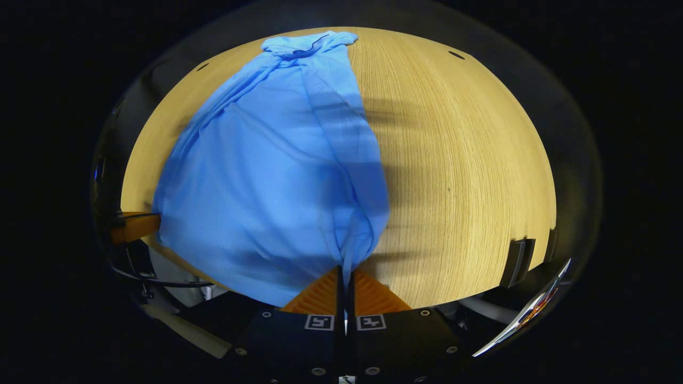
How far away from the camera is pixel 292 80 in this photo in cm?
16.4

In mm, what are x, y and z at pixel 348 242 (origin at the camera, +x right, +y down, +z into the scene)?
(4, 42, 132)

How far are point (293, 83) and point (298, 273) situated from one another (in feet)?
0.788

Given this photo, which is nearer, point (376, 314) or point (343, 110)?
point (376, 314)

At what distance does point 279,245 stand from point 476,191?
20.3cm

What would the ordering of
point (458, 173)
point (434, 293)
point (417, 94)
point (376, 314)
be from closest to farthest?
point (376, 314), point (434, 293), point (458, 173), point (417, 94)

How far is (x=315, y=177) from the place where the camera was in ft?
0.462

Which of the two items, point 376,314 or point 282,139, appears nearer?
point 376,314

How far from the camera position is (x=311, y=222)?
5.33 inches

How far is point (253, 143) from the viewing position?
0.481ft

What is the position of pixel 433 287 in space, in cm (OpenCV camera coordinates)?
(8.6, 9.9, 12.5)

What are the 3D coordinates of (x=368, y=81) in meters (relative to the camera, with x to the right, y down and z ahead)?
(0.033, -0.167, 0.172)

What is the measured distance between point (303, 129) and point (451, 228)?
0.175 meters

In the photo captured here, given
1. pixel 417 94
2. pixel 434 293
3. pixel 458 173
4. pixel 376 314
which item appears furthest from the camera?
pixel 417 94

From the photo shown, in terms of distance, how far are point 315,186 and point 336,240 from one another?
0.174 feet

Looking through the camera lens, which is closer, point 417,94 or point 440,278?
point 440,278

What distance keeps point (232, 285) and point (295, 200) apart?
0.132 metres

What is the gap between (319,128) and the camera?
148 millimetres

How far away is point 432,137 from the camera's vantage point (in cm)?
15.4

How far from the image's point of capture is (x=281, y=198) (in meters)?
0.139

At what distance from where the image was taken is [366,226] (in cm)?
13.5

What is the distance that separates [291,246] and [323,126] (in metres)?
0.125

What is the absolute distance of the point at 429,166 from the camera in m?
0.147
